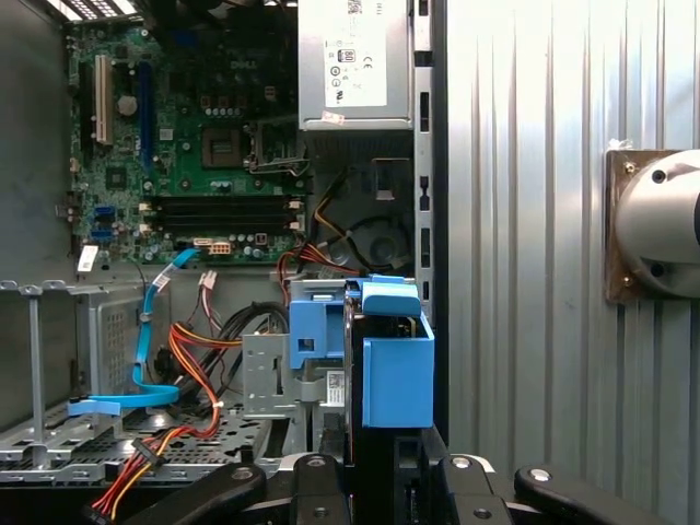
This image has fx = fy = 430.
camera range to pixel [526, 25]:
455 millimetres
pixel [281, 296] or pixel [32, 480] in front:
pixel [32, 480]
camera range to pixel [569, 65]:
456 millimetres
pixel [280, 382] depth (from camera):
303 millimetres
camera range to pixel [664, 506]:
468 millimetres
Euclidean pixel [664, 506]–pixel [280, 382]:
462 millimetres
pixel [317, 89] observed depth:
300 millimetres
distance between pixel [32, 480] and pixel [317, 89]:
338 millimetres
